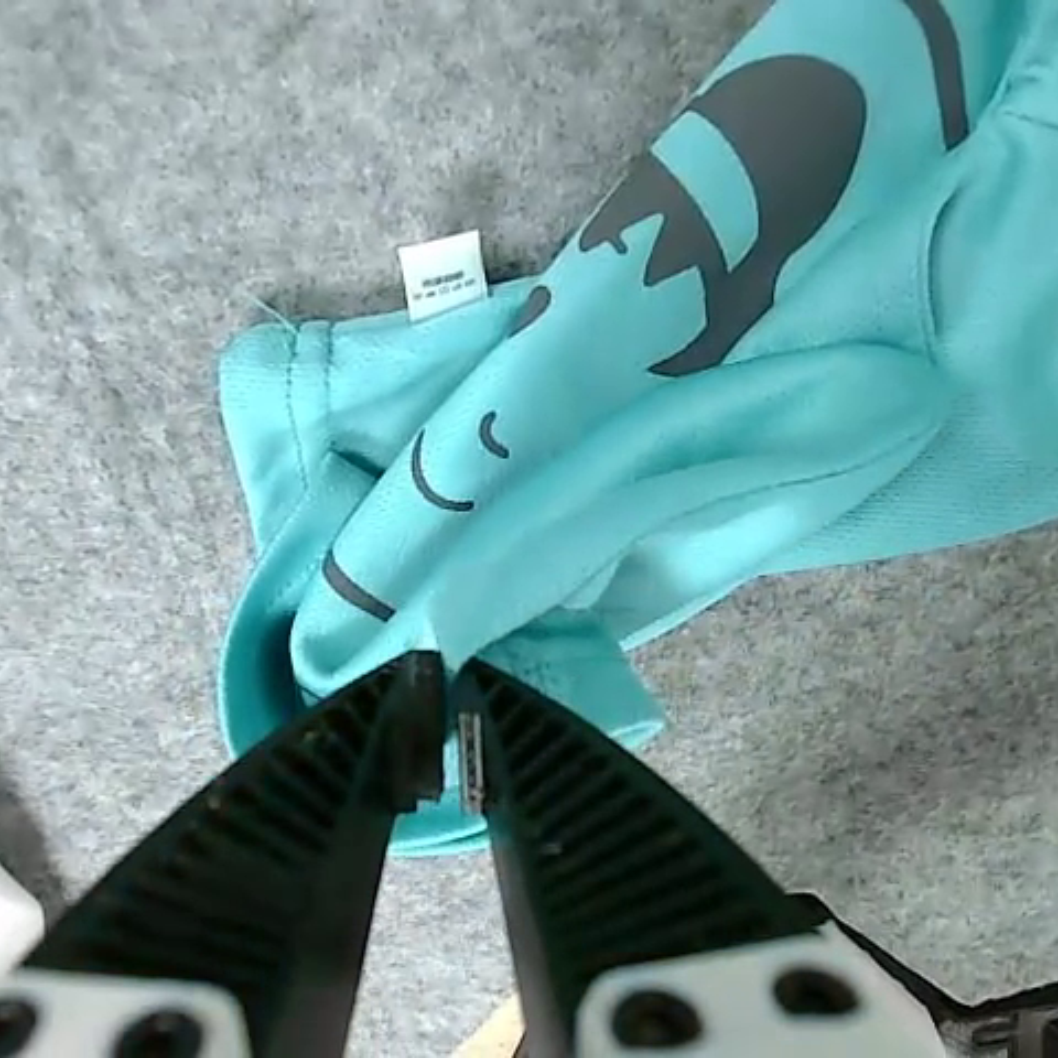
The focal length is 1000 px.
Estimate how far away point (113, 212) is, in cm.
17.6
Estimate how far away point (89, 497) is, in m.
0.20
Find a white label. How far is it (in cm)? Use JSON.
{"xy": [441, 274], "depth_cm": 18.1}
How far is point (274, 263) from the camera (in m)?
0.18
